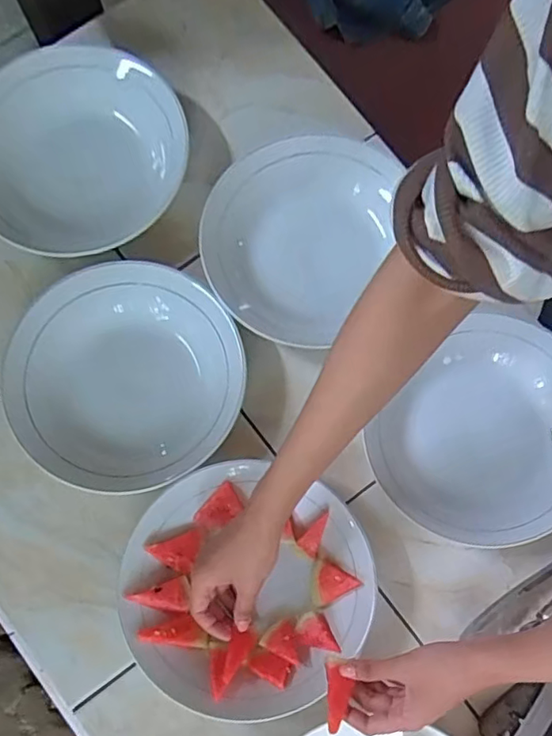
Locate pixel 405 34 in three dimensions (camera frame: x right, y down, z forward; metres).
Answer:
(0.231, -0.533, 1.139)

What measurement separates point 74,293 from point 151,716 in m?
0.408

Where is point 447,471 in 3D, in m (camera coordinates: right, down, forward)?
(0.166, 0.102, 0.525)

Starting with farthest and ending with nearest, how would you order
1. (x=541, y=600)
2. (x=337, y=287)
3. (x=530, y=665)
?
(x=337, y=287) > (x=541, y=600) > (x=530, y=665)

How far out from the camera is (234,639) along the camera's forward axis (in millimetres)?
462

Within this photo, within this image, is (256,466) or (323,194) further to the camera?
(323,194)

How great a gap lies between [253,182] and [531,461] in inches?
15.41

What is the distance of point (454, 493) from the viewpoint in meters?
0.513

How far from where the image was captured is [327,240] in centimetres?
62.4

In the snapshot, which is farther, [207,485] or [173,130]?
[173,130]

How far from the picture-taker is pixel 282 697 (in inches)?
17.23

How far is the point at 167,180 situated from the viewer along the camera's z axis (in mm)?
686

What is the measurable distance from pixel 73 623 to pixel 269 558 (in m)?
0.216

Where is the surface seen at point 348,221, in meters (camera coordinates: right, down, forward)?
(0.078, -0.135, 0.629)

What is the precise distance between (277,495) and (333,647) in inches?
6.13

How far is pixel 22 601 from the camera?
521 millimetres

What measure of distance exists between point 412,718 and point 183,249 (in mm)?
510

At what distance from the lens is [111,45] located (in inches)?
27.04

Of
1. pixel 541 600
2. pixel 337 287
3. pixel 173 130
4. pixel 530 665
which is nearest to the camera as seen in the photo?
pixel 530 665

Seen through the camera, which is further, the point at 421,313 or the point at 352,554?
the point at 352,554

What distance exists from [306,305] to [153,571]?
30.1 centimetres

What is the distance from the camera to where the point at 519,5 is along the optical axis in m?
0.302

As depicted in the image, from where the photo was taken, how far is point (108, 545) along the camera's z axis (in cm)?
53.1
